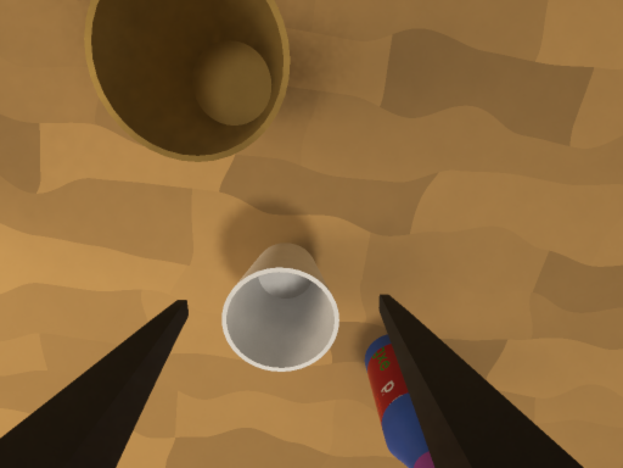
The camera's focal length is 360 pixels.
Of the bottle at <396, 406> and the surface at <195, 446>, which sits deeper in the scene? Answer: the surface at <195, 446>
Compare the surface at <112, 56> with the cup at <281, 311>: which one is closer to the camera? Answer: the surface at <112, 56>
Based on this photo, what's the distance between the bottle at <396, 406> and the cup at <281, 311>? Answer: 11.3 centimetres
